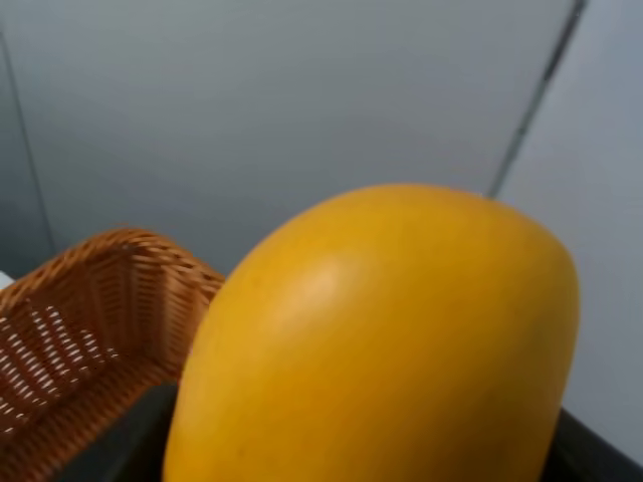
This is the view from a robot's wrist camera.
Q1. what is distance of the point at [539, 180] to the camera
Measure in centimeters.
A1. Approximately 36.1 centimeters.

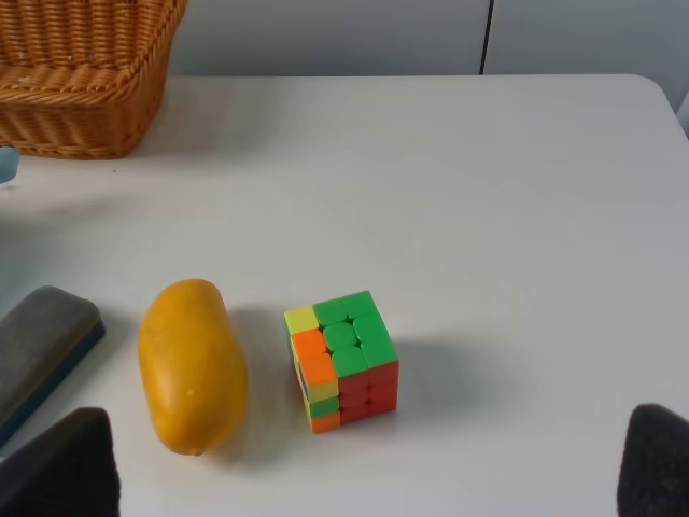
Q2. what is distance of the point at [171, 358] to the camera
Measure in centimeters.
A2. Approximately 37.7 centimeters.

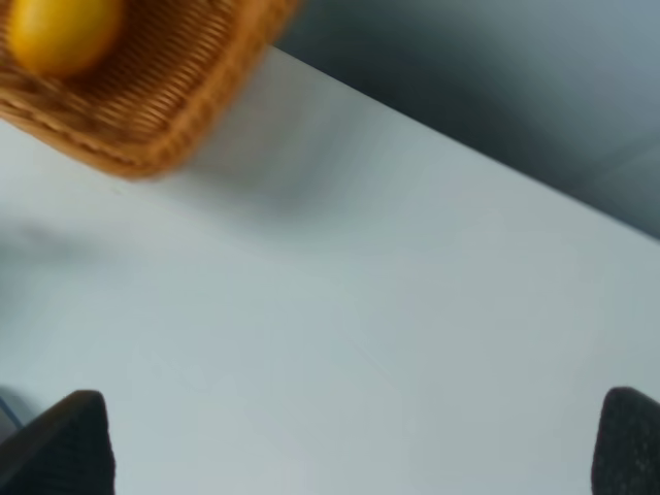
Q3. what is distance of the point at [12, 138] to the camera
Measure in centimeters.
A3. Approximately 44.5 centimeters.

